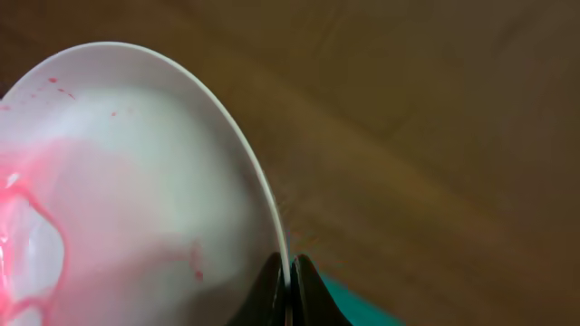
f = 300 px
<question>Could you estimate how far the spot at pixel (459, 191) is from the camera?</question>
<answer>About 419 mm from the camera.</answer>
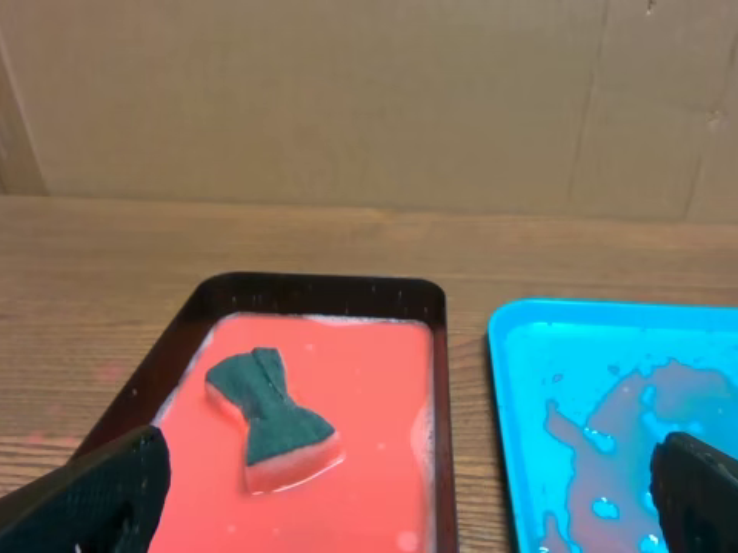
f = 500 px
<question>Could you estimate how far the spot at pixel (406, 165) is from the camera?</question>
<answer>About 599 mm from the camera.</answer>
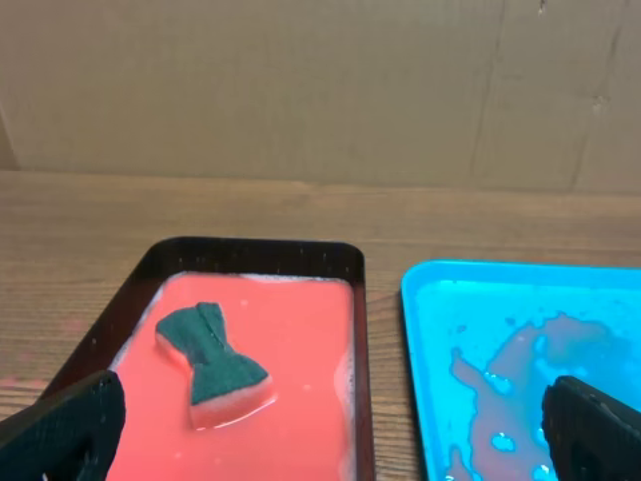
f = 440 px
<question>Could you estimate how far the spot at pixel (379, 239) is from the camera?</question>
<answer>About 482 mm from the camera.</answer>
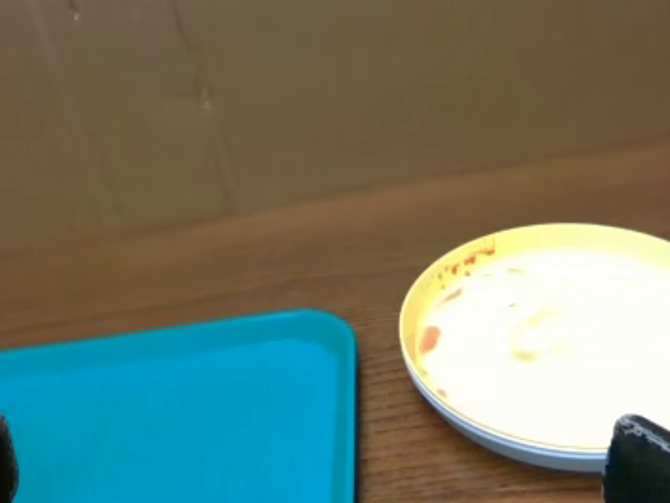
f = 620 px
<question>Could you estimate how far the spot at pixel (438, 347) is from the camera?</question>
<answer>About 373 mm from the camera.</answer>
